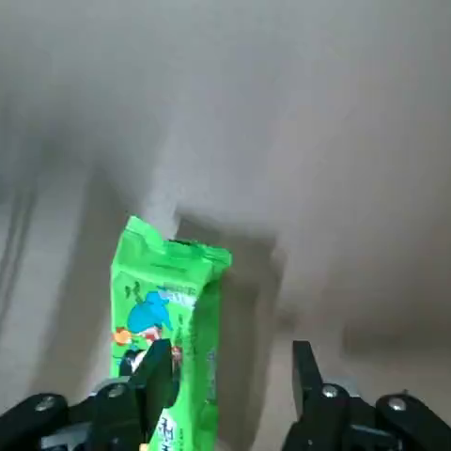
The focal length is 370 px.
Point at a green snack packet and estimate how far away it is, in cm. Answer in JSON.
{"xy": [164, 281], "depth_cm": 15.5}
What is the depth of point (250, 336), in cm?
18.3
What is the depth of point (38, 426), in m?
0.09
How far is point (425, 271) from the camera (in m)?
0.15
